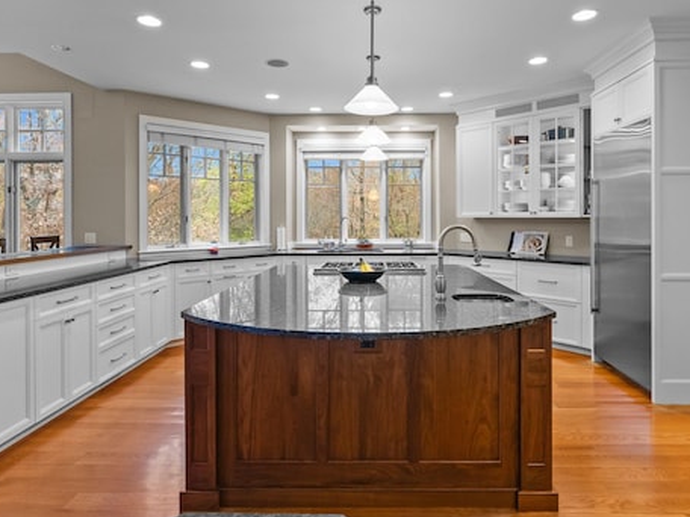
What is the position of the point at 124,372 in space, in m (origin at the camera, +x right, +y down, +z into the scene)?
(-1.85, 0.95, 4.10)

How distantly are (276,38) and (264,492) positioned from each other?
300 centimetres

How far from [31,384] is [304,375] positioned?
1.81 m

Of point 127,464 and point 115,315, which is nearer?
point 127,464

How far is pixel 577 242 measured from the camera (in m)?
4.88

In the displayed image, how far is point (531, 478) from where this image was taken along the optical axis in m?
2.12

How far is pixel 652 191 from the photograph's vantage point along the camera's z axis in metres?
3.19

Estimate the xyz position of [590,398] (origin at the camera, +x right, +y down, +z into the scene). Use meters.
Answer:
(1.80, 1.02, 3.42)

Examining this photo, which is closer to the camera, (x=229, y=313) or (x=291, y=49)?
(x=229, y=313)

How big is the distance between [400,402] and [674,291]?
2.38 metres

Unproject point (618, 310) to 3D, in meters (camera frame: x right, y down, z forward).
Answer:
(2.20, 0.42, 3.72)

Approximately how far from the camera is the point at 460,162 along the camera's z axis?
5.62 m

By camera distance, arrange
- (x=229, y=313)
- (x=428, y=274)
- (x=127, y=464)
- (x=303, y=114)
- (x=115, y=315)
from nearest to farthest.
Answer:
(x=229, y=313) → (x=127, y=464) → (x=428, y=274) → (x=115, y=315) → (x=303, y=114)

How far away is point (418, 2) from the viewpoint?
9.38ft

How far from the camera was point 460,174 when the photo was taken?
5626 millimetres

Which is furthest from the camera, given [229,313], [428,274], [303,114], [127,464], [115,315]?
[303,114]

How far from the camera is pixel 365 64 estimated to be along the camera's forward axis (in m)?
4.02

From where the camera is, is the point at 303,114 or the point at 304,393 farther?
the point at 303,114

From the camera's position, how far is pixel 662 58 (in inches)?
123

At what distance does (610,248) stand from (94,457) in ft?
12.8

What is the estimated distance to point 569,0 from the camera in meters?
2.81

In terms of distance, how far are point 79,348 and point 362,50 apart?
303 cm

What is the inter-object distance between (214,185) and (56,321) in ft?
9.81
